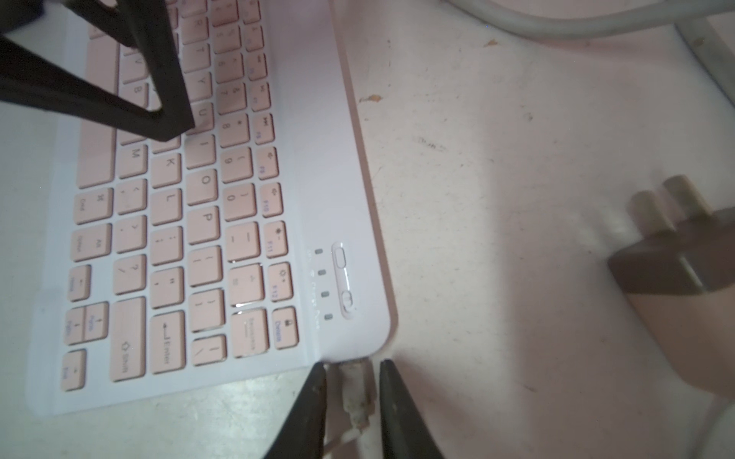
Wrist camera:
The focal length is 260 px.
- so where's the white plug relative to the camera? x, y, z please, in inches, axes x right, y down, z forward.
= [0.0, 2.2, 3.7]
